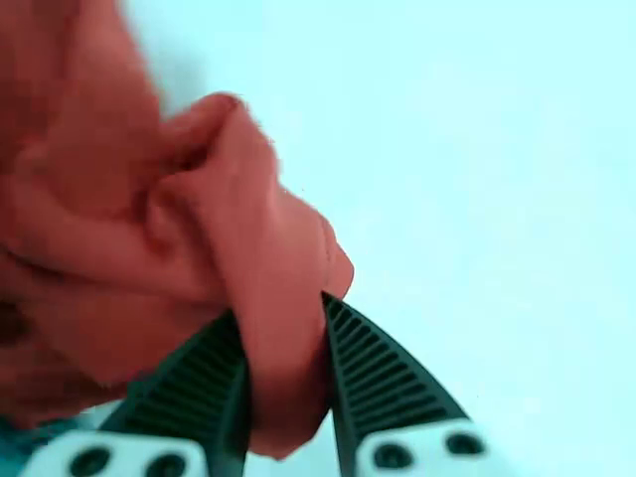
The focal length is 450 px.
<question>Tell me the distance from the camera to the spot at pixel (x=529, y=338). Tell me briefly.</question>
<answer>0.21 m or so.</answer>
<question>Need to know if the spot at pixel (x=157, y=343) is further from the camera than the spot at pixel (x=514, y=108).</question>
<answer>Nope.</answer>
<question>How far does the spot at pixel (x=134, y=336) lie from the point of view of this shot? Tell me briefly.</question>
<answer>Close to 0.13 m.</answer>
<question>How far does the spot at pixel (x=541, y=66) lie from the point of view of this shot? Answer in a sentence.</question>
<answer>I'd say 0.15 m.</answer>
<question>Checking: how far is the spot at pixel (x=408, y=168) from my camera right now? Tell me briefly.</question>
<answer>Roughly 0.17 m.</answer>
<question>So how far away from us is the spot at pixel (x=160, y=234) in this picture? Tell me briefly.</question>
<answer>Depth: 0.12 m.</answer>
